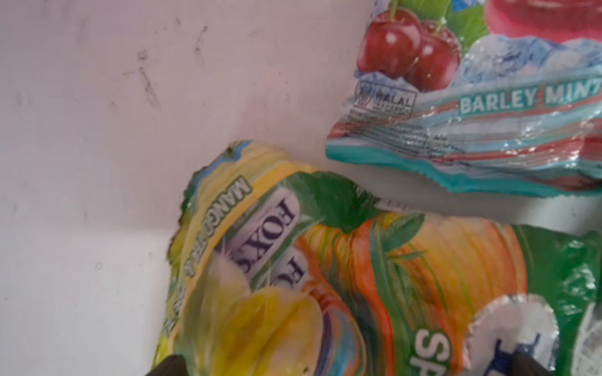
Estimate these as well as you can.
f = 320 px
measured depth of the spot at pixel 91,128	15 cm.
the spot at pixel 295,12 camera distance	13 cm.
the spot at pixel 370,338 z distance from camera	9 cm.
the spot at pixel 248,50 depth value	13 cm.
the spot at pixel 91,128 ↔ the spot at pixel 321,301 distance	12 cm.
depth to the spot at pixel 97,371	16 cm.
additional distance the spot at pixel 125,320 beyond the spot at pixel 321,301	6 cm.
